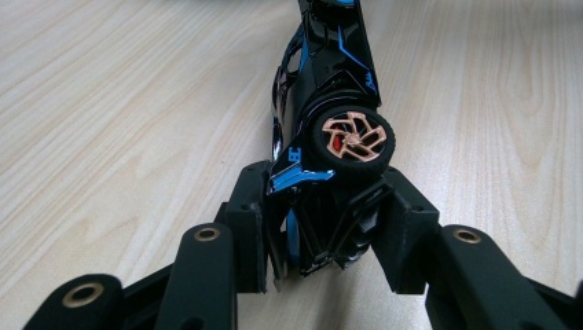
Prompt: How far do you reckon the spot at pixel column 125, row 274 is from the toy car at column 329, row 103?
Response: about 0.110 m

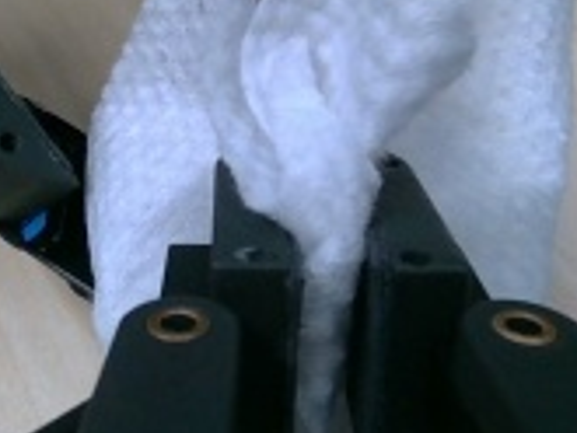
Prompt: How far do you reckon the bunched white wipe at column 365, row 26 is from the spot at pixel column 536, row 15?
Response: about 0.043 m

